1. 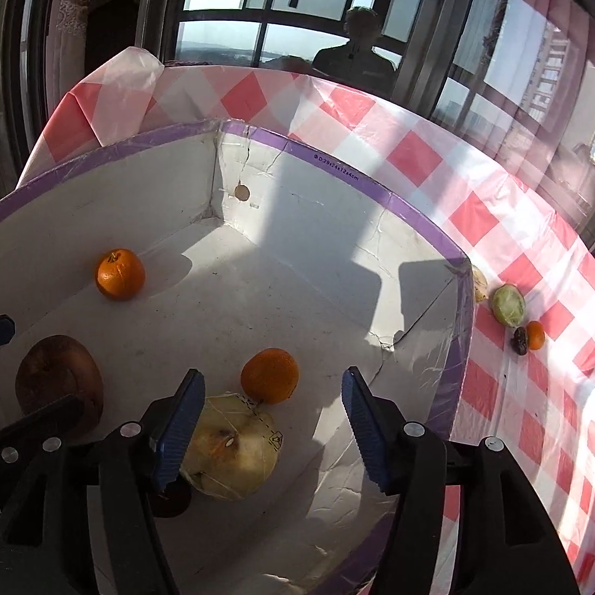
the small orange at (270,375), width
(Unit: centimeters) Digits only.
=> 3.8
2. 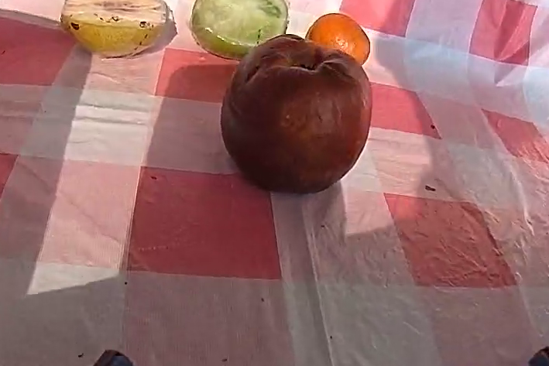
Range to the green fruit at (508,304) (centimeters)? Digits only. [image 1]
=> 28.4
